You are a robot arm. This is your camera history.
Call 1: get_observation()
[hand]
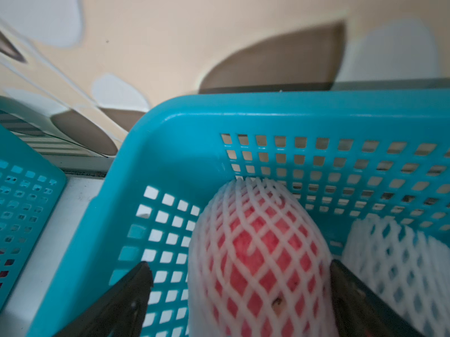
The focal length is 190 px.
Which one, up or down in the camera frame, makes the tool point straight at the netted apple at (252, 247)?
Go up.
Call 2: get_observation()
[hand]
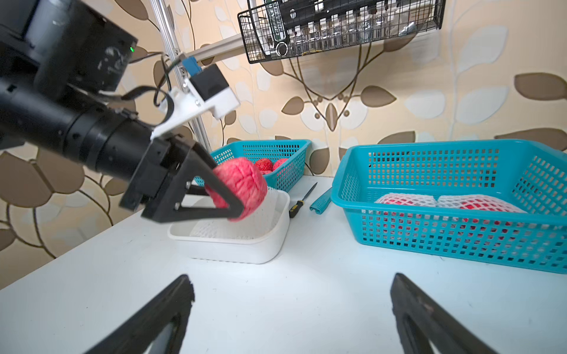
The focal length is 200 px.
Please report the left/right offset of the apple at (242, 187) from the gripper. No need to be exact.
From here, 0.06 m left.
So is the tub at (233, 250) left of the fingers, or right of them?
Easy: left.
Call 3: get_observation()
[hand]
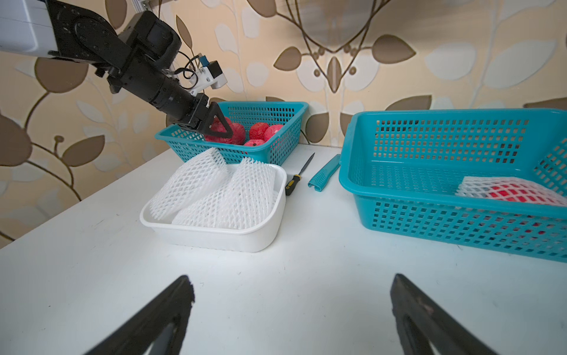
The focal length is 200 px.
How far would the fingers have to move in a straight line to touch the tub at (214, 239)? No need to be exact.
Approximately 0.25 m.
